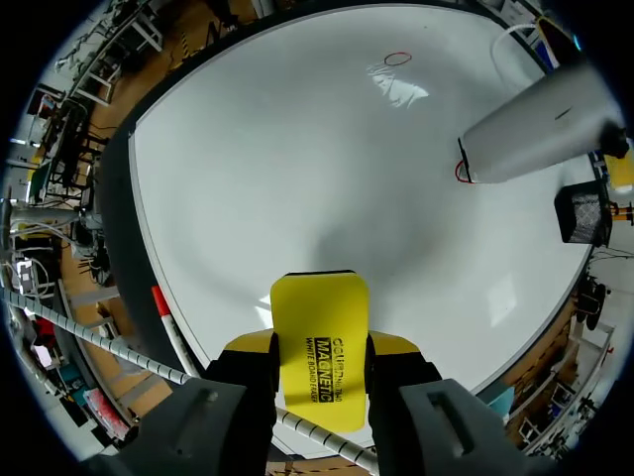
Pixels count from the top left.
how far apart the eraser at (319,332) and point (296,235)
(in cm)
9.9 centimetres

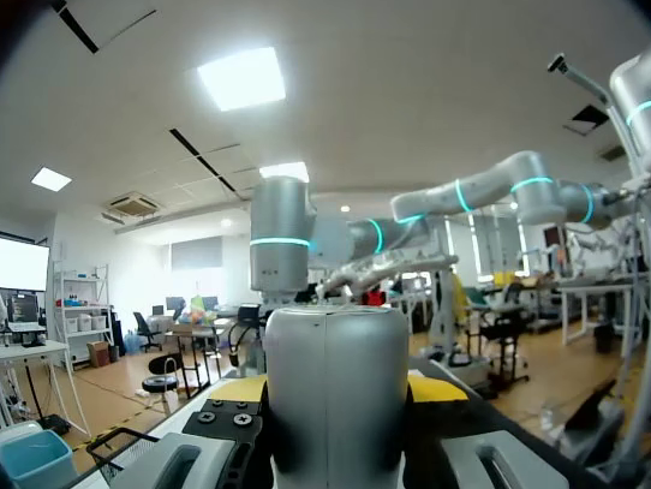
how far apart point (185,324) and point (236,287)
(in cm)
282.5 centimetres

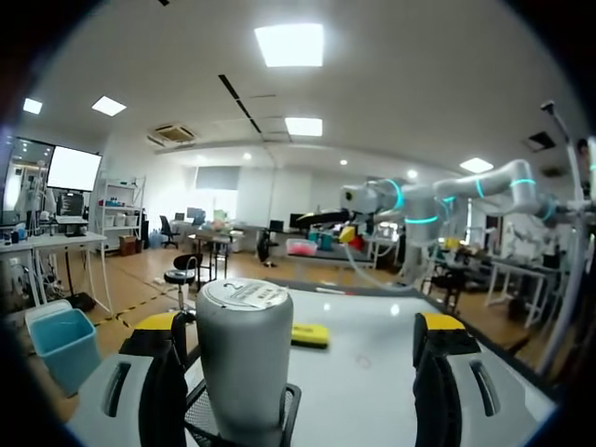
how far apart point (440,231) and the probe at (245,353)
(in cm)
60.2 centimetres

